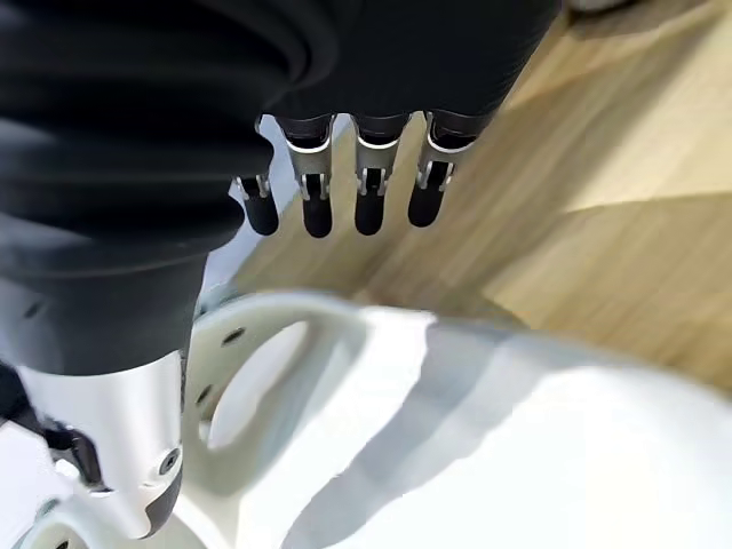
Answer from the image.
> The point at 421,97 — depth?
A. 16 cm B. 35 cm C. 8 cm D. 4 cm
C. 8 cm
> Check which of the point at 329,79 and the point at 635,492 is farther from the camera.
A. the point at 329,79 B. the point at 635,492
B. the point at 635,492
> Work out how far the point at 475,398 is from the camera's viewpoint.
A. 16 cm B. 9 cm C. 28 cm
A. 16 cm
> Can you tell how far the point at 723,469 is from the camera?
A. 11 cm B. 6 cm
A. 11 cm
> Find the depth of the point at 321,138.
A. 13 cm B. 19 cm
A. 13 cm
